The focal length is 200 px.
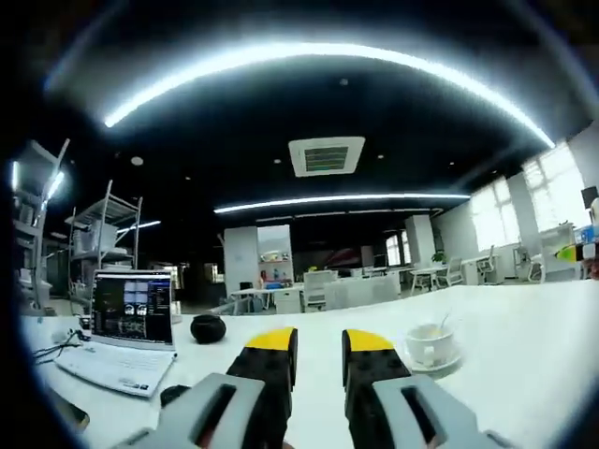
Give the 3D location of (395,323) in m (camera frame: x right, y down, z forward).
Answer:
(0.292, 0.303, 0.635)

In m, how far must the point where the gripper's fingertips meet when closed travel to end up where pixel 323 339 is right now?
0.53

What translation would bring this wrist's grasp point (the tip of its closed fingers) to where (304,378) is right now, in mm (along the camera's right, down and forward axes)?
(-19, 231, 208)

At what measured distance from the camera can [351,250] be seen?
5396 millimetres

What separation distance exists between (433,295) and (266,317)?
0.95m

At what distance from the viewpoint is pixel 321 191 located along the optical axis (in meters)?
3.81

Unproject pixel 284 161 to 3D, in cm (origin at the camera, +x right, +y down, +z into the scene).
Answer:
(-44.6, -115.6, 272.1)

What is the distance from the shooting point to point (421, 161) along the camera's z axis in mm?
2853

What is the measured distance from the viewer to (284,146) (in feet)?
7.83

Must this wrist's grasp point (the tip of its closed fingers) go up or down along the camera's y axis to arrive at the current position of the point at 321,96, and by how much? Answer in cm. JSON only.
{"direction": "up", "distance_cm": 150.6}

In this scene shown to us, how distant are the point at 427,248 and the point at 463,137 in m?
3.85

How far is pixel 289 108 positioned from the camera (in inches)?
69.15

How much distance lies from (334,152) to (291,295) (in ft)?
7.24

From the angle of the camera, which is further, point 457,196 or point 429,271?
point 457,196

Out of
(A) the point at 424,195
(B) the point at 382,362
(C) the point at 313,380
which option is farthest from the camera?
(A) the point at 424,195

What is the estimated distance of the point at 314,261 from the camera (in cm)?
529.1

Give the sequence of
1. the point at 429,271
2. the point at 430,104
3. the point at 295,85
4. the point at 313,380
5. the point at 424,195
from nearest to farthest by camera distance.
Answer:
the point at 313,380 → the point at 295,85 → the point at 430,104 → the point at 429,271 → the point at 424,195

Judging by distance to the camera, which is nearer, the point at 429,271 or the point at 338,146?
the point at 338,146

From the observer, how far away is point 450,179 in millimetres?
3448

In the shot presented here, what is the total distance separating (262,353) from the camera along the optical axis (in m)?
0.08

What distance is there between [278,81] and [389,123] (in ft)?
4.67

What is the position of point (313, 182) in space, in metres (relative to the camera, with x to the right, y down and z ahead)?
(-0.042, -1.031, 3.467)

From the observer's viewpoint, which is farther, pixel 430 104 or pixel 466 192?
pixel 466 192

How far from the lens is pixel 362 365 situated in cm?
6.6

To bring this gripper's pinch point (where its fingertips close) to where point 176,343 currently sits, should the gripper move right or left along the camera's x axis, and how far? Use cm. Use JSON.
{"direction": "left", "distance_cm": 46.8}

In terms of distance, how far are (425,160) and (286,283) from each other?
3.50 m

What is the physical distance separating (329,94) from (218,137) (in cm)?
139.0
